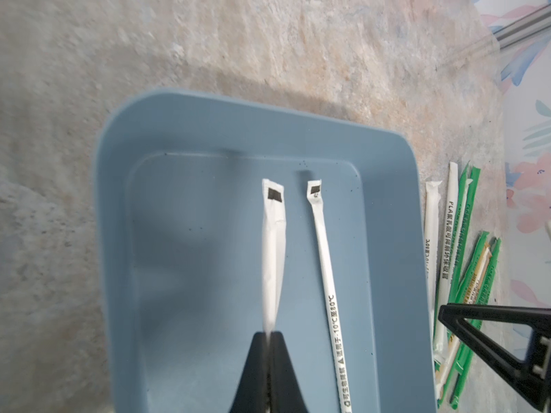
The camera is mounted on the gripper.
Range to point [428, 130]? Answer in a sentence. That's 27.0 centimeters.
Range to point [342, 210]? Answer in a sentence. That's 17.0 centimeters.
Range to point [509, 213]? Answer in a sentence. That's 48.2 centimeters.
